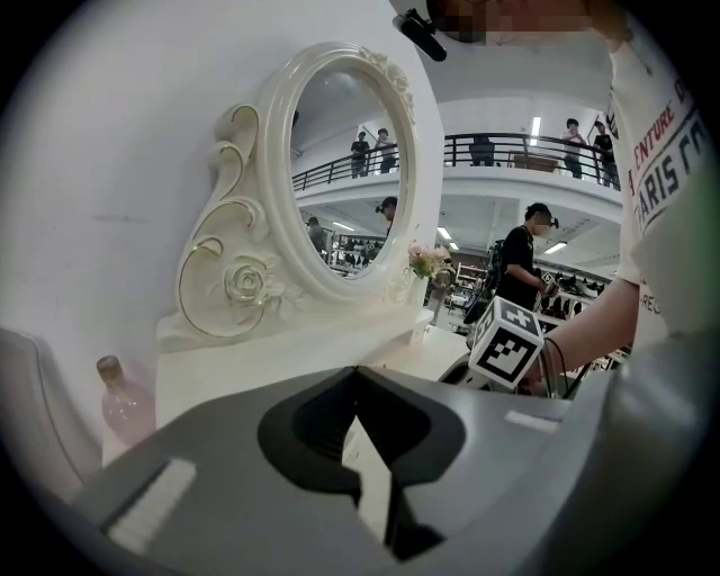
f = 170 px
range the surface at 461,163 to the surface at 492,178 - 92.0 cm
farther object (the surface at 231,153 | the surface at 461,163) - the surface at 461,163
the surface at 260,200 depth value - 19.4 cm
